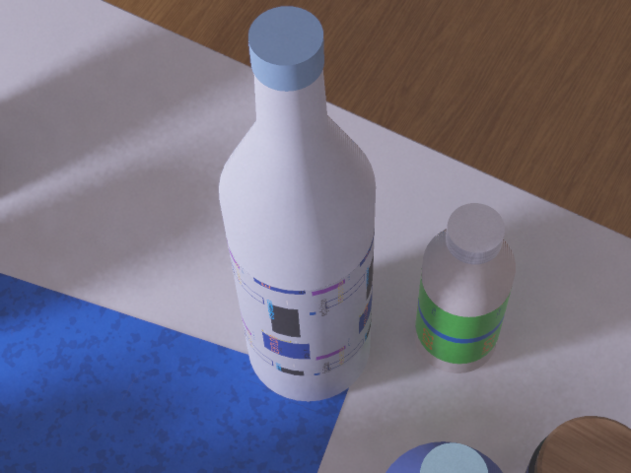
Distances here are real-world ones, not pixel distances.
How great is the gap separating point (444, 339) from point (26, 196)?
0.992 ft

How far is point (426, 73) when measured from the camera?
1.80m

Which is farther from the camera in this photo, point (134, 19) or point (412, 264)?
point (134, 19)

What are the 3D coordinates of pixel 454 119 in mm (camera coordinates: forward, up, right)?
(1755, 175, 207)

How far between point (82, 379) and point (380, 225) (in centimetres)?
21.5

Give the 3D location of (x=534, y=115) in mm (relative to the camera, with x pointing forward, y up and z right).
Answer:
(1754, 180, 328)

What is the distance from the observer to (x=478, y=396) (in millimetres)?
711

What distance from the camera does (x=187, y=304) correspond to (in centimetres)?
74.6

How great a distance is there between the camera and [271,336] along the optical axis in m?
0.64

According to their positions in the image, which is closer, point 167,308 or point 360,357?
point 360,357

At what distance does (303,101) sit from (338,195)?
0.218 ft

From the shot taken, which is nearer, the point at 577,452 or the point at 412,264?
the point at 577,452

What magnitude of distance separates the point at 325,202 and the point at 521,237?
10.36 inches

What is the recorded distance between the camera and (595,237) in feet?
2.50

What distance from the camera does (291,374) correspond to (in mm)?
678

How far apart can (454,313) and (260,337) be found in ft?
0.35

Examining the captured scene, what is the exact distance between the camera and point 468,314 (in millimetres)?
645

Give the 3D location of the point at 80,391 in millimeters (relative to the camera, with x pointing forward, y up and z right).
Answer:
(718, -95, -144)

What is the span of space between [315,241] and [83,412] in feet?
0.79

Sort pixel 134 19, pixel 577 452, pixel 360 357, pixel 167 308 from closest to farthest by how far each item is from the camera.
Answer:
pixel 577 452
pixel 360 357
pixel 167 308
pixel 134 19

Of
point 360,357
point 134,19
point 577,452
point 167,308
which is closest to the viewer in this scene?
point 577,452

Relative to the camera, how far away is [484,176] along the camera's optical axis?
78.7cm

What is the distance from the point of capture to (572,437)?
1.941 feet
